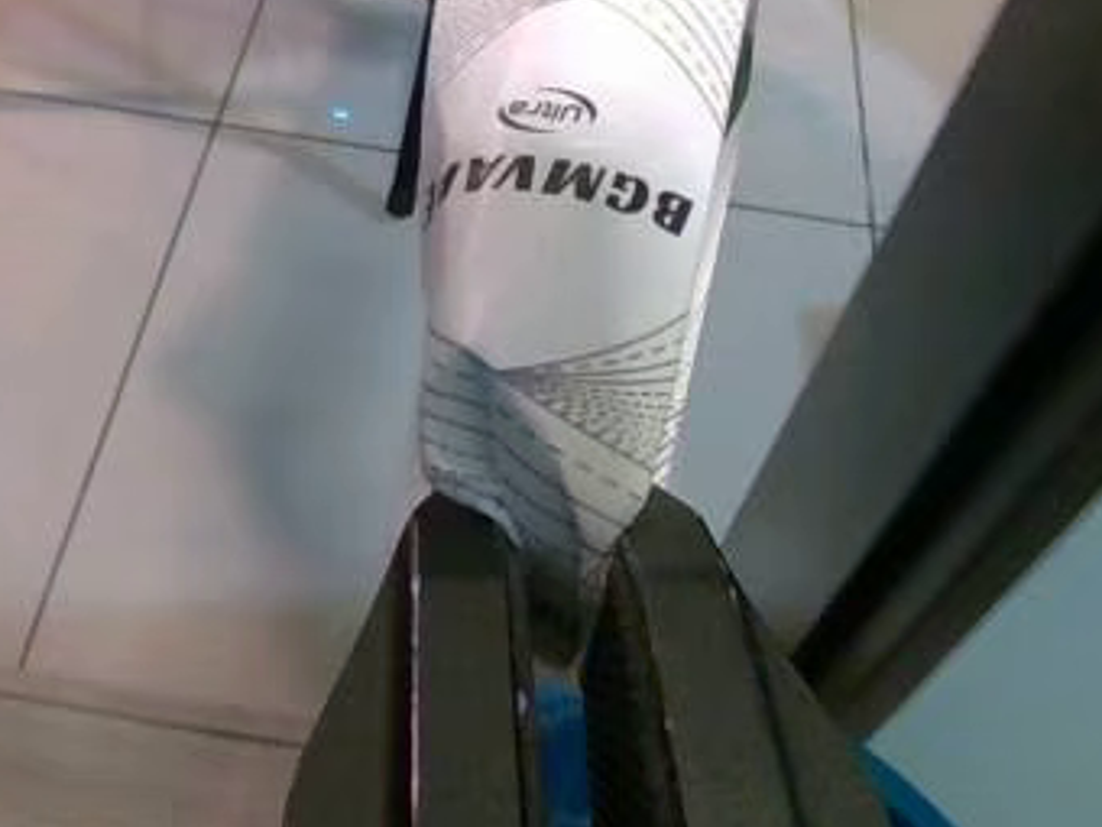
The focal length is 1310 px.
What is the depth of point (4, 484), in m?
0.912
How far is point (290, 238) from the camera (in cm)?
106.4
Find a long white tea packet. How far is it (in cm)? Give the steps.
Pixel: (601, 85)
Opposite edges: (429, 34), (737, 75)
Size in pixels = sqrt((737 - 429)^2 + (75 - 34)^2) = 311 px
Real size ≈ 2.4 cm
Depth = focal length * real size / size in pixels = 1310 * 2.4 / 311 = 10.1 cm
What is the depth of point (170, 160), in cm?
110.2
